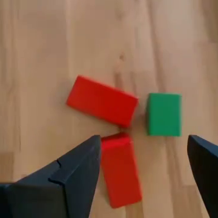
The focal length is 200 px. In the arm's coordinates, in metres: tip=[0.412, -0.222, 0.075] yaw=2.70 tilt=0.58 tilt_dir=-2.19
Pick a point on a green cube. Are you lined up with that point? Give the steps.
Green cube: pixel (165, 114)
Where the gripper would land: (132, 145)
Error right in the image ~ 0.029 m
Error up in the image ~ 0.028 m
Image right, in the arm's axes = (cos(yaw), sin(yaw)) = (cos(2.70), sin(2.70)) = (-0.904, 0.427)
Image up, in the arm's axes = (-sin(yaw), cos(yaw)) = (-0.427, -0.904)
Move = error right * image right + error up * image up = 0.029 * (-0.904, 0.427) + 0.028 * (-0.427, -0.904) = (-0.038, -0.013) m
Target = tip + move = (0.412, -0.222) + (-0.038, -0.013) = (0.374, -0.235) m
Length of the move = sqrt((-0.038)**2 + (-0.013)**2) = 0.040 m
Lined up (within 0.02 m)? 0.040 >= 0.02, so no
